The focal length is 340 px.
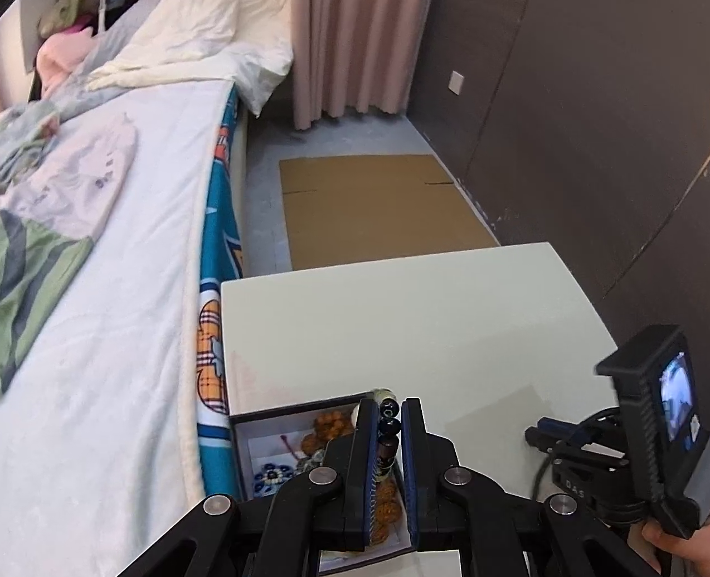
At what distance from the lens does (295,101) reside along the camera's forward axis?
4.221 feet

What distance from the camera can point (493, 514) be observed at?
54 millimetres

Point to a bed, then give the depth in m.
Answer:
[106, 295], 0.325 m

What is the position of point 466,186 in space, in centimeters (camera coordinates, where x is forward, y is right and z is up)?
(127.7, 43.6, 41.4)

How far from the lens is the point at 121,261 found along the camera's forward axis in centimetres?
36.0

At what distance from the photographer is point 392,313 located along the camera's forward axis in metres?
0.35

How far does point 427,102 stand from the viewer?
4.793 feet

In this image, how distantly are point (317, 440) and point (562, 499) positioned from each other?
20.2 centimetres

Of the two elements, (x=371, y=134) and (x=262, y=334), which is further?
(x=371, y=134)

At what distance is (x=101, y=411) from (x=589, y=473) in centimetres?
40.8

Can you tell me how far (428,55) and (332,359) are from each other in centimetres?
162.8

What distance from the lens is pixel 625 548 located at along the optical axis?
3.5cm

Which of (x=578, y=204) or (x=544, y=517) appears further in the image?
(x=578, y=204)

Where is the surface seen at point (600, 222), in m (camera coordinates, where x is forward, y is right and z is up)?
(0.681, 0.599, 0.181)

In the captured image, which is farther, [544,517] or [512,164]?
[512,164]

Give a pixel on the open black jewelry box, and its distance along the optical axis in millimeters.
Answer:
(251, 435), 236 millimeters

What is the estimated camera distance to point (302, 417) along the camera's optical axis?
0.23m

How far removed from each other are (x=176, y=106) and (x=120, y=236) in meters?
0.49

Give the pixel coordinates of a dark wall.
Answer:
(664, 128)

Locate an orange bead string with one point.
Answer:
(329, 426)

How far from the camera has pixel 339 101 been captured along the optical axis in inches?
58.09
